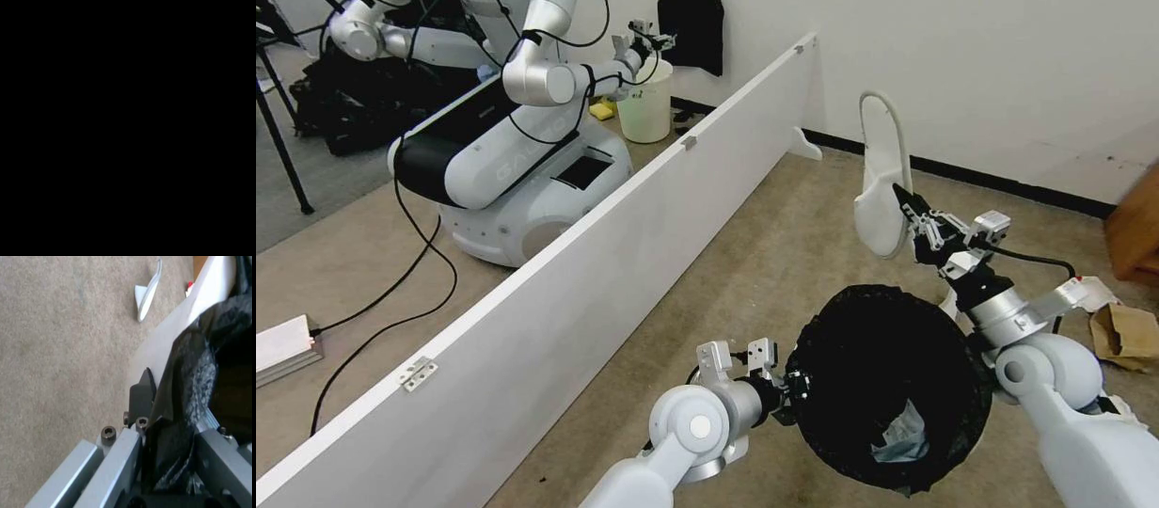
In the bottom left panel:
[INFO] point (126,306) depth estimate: 56 cm.
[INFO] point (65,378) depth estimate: 38 cm.
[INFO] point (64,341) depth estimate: 39 cm.
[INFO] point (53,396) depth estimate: 36 cm.
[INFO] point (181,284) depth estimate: 94 cm.
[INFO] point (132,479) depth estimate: 8 cm.
